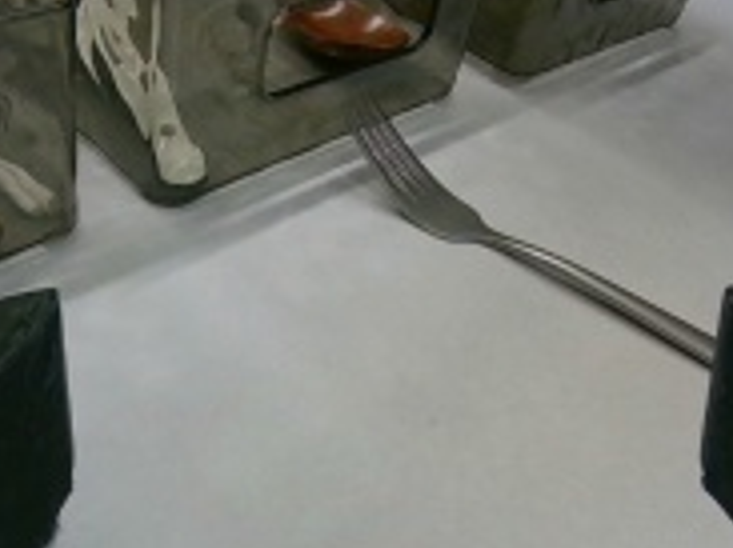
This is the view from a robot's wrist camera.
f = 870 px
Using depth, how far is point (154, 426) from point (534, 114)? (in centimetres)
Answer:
The distance is about 22.3 cm.
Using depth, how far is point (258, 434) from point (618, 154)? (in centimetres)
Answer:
The distance is about 20.9 cm.
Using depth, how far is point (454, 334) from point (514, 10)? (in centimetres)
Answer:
The distance is about 16.9 cm.
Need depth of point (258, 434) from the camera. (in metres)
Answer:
About 0.220 m.
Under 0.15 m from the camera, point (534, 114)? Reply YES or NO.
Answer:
NO
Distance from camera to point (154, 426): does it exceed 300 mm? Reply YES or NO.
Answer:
NO
